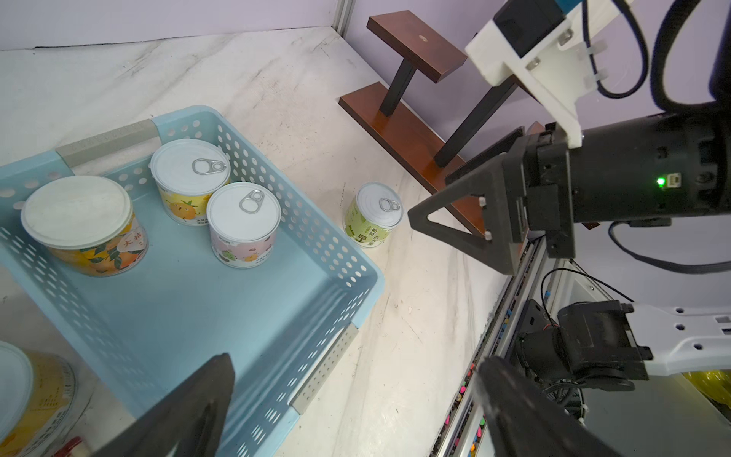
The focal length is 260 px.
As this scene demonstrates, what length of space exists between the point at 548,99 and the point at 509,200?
0.065 meters

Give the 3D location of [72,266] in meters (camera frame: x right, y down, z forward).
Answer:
(-0.264, 0.036, 0.236)

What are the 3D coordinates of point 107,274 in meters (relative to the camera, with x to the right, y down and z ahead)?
(-0.250, 0.046, 0.255)

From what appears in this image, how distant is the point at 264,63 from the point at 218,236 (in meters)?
0.408

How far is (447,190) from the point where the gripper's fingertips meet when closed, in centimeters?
12.2

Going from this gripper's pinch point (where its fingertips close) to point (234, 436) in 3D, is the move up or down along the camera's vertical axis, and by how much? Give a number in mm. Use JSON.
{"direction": "down", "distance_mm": 133}

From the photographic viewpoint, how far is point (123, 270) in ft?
0.866

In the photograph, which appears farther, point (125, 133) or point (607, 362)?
point (607, 362)

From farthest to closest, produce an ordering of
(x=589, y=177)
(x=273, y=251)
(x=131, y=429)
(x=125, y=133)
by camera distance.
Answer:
(x=273, y=251) → (x=125, y=133) → (x=589, y=177) → (x=131, y=429)

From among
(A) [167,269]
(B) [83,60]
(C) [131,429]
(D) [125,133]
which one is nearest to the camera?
(C) [131,429]

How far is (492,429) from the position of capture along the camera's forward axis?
8.7 centimetres

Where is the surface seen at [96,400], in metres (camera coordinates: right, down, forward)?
(-0.225, 0.141, 0.220)

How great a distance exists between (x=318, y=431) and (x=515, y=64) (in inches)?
13.48

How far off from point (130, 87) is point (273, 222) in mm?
314

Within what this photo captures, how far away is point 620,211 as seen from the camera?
0.150m

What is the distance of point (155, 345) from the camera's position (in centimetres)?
24.9

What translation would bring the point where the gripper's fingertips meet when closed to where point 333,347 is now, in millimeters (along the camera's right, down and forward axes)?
(-24, 53, 137)

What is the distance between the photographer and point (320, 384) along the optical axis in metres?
0.214

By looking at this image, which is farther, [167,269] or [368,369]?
[368,369]

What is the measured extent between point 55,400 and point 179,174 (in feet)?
0.646

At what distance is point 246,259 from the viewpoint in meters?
0.297

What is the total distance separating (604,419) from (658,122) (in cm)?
49.0

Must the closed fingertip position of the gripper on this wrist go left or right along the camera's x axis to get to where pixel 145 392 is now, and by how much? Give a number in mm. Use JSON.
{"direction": "left", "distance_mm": 164}

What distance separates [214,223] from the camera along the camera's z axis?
0.869ft

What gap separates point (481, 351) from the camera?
0.389m

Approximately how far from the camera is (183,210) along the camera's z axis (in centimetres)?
28.9
